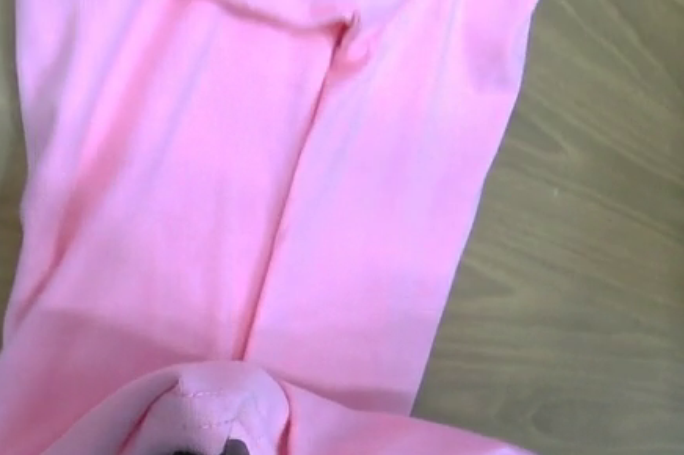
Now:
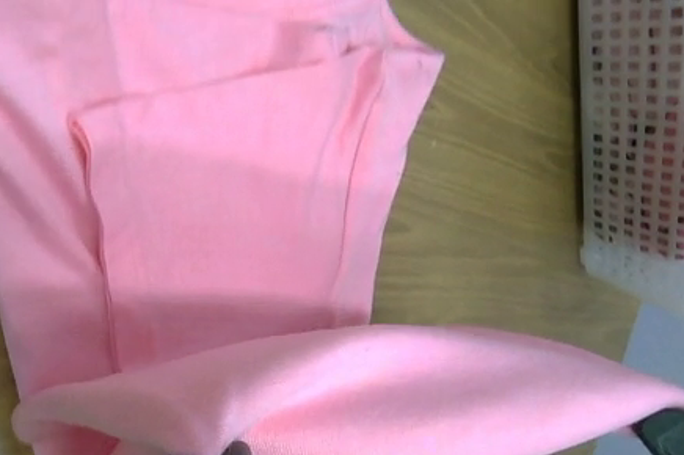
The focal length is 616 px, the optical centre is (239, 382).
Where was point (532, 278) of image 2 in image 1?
[659, 361]
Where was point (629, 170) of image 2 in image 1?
out of view
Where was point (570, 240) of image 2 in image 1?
out of view
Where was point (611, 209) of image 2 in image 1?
out of view
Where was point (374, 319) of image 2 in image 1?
[456, 395]
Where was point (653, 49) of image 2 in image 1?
out of view
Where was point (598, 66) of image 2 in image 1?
out of view
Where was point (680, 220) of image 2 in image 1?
out of view
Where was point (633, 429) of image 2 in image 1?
moved
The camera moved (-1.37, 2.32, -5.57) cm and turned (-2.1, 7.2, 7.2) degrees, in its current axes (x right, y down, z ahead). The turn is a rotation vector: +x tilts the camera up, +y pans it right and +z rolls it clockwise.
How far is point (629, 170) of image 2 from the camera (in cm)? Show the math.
Match in image 1: out of view, so can't triangulate
Estimated depth ≈ 44.7 cm
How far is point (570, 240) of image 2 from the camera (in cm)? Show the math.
Match in image 1: out of view, so can't triangulate
Estimated depth ≈ 52.2 cm
